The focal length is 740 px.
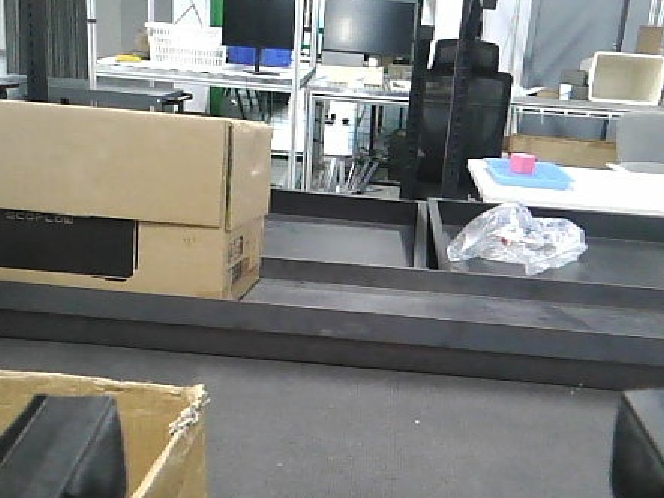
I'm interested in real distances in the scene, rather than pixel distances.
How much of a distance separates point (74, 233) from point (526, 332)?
1.909 feet

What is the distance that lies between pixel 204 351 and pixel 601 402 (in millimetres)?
499

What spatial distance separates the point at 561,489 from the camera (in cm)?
71.8

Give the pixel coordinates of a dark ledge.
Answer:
(481,318)

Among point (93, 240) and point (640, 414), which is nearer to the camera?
point (640, 414)

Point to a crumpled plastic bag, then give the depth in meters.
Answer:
(519, 237), 1.667 meters

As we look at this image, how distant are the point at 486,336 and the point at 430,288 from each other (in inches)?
10.82

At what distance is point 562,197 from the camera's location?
216.8 cm

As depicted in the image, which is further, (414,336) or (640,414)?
(414,336)

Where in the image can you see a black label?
[41, 243]

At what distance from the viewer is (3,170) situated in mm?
933

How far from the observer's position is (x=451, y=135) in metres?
2.341

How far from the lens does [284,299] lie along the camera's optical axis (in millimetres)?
1082

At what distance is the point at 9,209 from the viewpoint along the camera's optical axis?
37.32 inches

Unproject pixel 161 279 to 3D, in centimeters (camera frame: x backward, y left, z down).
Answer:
(-96.2, 22.0, 3.9)

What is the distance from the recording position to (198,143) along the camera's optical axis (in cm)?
90.9

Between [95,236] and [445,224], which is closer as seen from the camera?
[95,236]

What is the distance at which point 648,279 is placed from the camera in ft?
5.008

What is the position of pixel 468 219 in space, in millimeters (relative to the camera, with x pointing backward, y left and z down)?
(-1936, -360, -78)

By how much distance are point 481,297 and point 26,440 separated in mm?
1115
